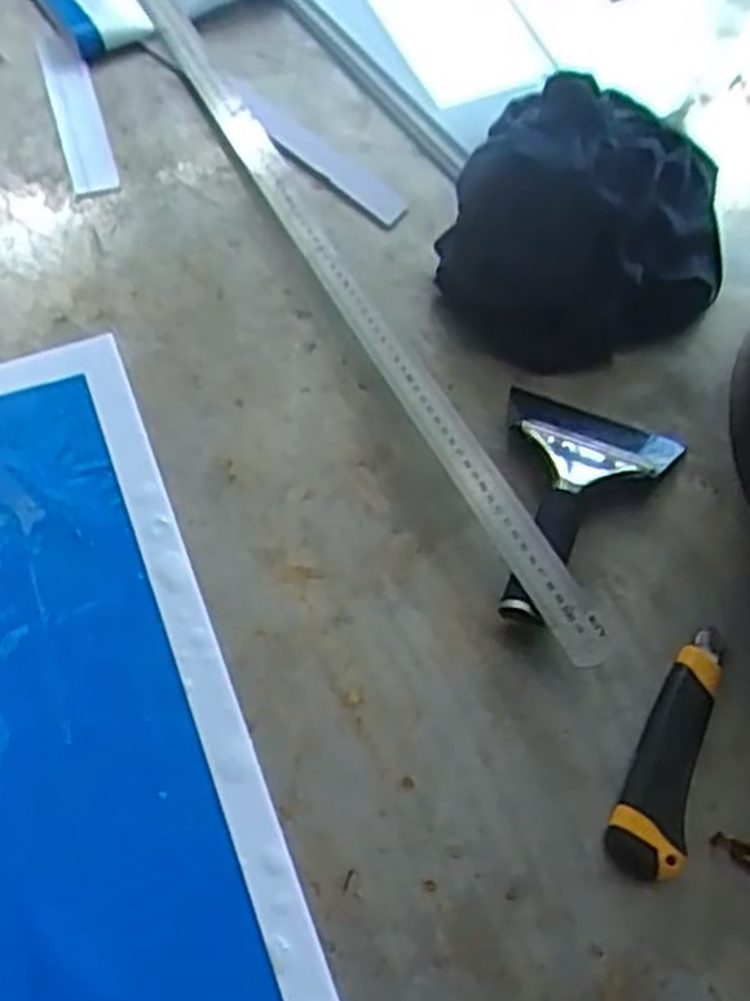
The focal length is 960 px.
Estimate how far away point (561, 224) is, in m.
0.66
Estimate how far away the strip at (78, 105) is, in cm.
79.3
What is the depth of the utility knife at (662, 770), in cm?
55.0
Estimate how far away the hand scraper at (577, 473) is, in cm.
61.8
